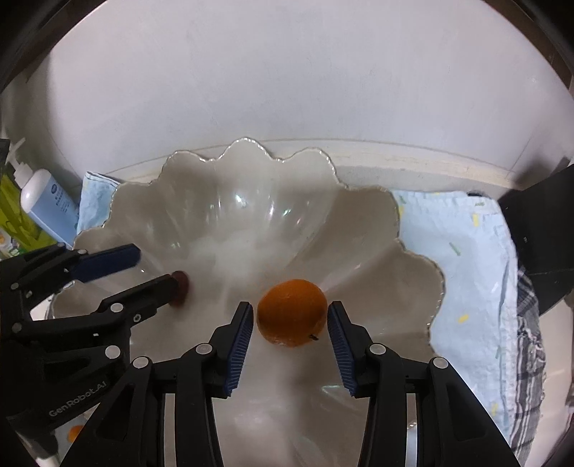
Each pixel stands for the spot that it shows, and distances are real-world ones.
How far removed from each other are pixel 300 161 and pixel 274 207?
0.139 ft

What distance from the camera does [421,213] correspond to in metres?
0.200

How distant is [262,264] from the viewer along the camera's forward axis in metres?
0.180

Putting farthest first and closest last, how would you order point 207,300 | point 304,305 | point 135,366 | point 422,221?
point 422,221, point 207,300, point 304,305, point 135,366

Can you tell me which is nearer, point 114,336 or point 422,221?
point 114,336

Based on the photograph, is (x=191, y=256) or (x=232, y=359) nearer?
(x=232, y=359)

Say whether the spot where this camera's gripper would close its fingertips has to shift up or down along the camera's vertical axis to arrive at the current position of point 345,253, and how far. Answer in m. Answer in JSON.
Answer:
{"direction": "up", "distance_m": 0.032}

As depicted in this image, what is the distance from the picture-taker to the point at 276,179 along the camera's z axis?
0.568 feet

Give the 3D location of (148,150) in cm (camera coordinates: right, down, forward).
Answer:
(-14.5, -9.9, 17.7)

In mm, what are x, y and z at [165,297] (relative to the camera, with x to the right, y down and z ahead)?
(-78, 32, 120)

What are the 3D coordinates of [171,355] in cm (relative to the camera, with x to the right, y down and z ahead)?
(-9.6, 8.8, 14.4)

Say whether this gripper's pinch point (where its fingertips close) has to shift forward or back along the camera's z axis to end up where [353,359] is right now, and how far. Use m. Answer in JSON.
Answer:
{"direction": "back", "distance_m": 0.058}

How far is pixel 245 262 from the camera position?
181 millimetres

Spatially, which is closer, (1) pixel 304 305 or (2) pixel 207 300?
(1) pixel 304 305

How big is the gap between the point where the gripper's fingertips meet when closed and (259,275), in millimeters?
55

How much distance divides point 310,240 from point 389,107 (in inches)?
5.37

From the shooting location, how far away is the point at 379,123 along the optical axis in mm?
165

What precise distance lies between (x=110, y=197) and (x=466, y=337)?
40.3 cm

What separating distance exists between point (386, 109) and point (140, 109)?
21.6 cm

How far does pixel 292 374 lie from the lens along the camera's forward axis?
137 mm

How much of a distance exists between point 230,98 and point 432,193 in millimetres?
228

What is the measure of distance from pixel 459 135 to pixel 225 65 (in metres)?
0.230

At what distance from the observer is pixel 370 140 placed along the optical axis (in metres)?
0.183

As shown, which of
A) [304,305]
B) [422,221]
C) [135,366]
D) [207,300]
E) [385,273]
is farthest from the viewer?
[422,221]

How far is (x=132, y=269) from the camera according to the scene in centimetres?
16.5

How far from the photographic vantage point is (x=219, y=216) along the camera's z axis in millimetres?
189

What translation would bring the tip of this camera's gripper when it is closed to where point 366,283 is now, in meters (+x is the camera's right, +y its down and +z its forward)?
(0.051, -0.012, 0.013)
